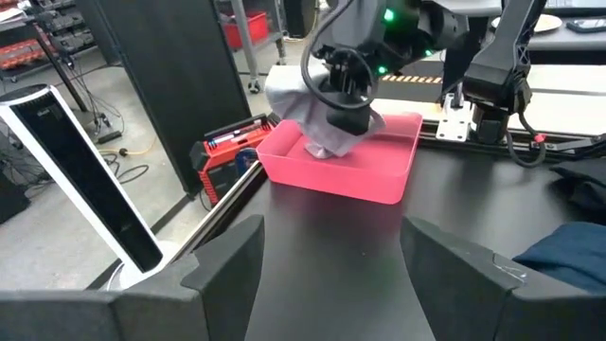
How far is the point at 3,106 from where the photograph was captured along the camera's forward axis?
2.932 feet

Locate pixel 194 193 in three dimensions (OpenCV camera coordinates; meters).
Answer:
(-0.662, 0.122, 1.825)

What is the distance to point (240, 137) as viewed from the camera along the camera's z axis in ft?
5.311

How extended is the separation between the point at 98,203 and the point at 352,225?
1143 millimetres

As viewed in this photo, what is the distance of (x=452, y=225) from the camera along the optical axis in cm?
42.6

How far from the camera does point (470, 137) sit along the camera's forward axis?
550mm

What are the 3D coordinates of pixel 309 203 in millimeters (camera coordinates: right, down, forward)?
(6, 49, 503)

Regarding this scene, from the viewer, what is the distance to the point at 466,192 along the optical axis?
0.471 metres

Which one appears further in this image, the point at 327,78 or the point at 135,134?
the point at 135,134

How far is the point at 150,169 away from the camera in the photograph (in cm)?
222.7

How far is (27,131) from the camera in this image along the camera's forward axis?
0.941m

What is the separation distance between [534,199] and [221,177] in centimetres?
140.2

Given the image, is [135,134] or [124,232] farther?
[135,134]

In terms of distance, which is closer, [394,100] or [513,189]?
[513,189]

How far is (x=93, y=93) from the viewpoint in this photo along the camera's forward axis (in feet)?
12.051

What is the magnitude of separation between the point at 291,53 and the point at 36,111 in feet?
10.057

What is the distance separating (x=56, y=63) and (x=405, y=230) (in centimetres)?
358.8
